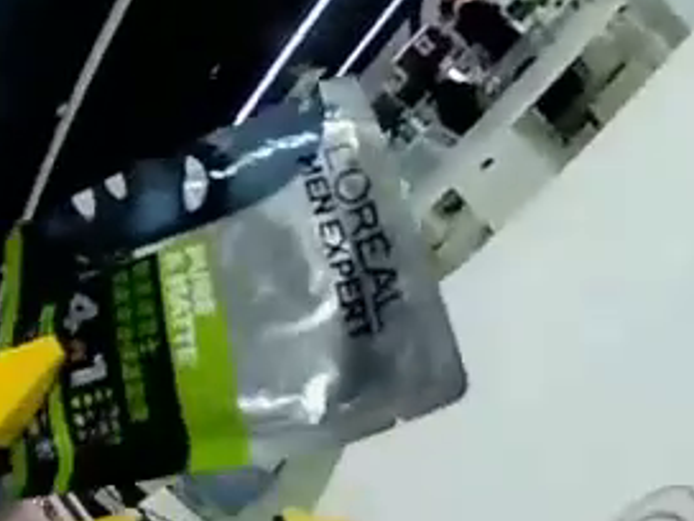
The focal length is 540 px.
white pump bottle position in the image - no white pump bottle in this image
silver-and-green foil sachet pixel - (233,307)
